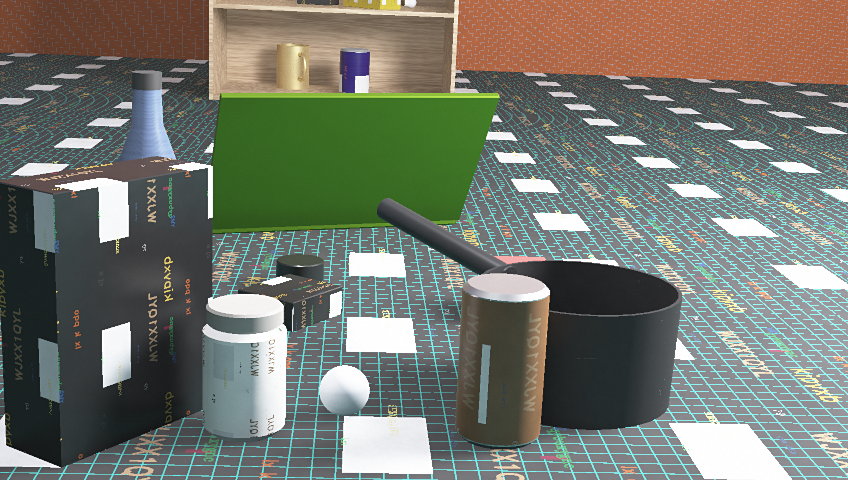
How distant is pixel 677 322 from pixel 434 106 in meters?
0.580

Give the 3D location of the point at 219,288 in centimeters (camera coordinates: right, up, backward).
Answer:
(-22.0, -5.2, -128.7)

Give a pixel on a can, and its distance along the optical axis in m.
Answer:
[501,360], 0.880 m

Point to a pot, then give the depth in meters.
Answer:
(584,349), 0.929 meters

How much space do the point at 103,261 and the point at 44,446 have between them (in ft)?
0.452

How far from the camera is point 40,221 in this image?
803mm

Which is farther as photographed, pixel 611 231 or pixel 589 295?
pixel 611 231

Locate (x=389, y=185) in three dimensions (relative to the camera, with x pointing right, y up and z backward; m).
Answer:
(-0.045, 0.071, -1.549)

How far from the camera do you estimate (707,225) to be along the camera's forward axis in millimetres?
1700

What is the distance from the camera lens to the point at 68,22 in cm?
367.9

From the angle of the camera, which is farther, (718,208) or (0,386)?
(718,208)

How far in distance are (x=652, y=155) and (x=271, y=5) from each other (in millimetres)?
1015

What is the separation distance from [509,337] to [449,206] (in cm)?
74.3

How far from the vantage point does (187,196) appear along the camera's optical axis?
0.896 m

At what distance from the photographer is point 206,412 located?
896mm

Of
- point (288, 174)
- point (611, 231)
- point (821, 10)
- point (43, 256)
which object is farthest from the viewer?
point (821, 10)

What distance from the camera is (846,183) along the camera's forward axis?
2081 mm

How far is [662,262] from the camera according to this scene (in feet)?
4.859

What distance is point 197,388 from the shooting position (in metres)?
0.941
